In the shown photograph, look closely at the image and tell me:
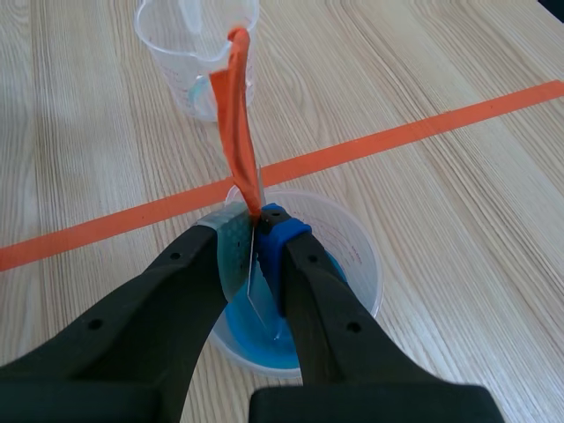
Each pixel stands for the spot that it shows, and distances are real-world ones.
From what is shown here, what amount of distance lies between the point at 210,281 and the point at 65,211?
0.245 metres

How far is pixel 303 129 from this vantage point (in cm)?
31.6

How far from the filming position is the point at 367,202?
282 mm

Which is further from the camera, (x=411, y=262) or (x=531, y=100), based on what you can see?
(x=531, y=100)

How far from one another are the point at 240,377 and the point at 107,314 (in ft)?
0.599

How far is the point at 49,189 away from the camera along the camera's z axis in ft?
0.958

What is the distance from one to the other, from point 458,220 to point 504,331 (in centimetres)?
8.6

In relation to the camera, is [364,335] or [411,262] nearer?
[364,335]

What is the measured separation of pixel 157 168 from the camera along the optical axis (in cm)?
29.9

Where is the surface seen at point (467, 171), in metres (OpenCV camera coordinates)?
(0.154, -0.033, 0.293)

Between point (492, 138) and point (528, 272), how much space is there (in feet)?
0.407

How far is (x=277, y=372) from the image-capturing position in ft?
0.639

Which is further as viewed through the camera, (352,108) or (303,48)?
(303,48)

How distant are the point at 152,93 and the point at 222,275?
0.957 ft

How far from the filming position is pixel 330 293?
0.076 m

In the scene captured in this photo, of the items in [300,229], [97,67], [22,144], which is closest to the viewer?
[300,229]

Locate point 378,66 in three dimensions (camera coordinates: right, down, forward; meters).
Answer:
(0.093, -0.147, 0.352)

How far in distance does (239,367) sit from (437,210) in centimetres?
19.2

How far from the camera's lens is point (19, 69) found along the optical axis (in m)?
0.357

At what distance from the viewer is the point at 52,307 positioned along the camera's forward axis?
0.247 meters

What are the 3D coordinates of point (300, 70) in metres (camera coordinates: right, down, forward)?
(0.014, -0.141, 0.350)

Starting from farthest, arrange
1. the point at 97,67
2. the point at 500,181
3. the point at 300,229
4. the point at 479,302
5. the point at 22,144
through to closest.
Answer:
1. the point at 97,67
2. the point at 22,144
3. the point at 500,181
4. the point at 479,302
5. the point at 300,229

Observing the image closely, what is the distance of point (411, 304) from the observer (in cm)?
24.5
